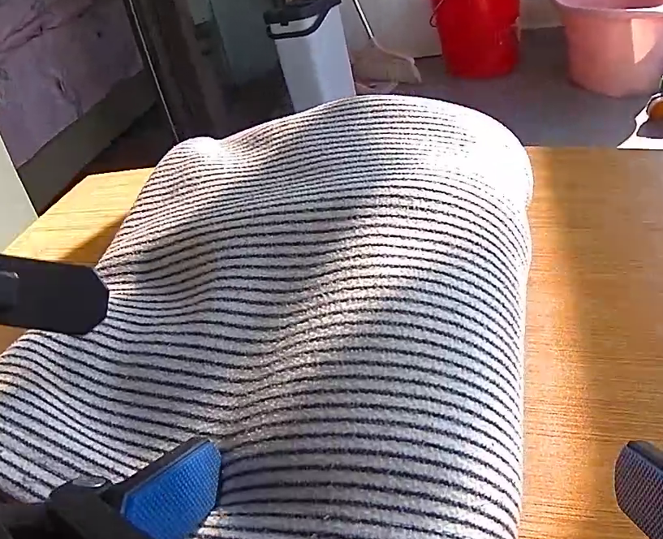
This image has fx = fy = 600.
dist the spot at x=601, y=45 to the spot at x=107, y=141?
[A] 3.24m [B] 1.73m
[B] 1.73m
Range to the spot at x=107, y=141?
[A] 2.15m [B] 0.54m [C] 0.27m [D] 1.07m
[A] 2.15m
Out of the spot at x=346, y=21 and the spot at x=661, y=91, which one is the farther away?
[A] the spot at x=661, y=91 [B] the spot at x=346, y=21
[B] the spot at x=346, y=21
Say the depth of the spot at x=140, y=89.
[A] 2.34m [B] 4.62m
[A] 2.34m
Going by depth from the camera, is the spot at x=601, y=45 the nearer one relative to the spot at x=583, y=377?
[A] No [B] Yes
[A] No
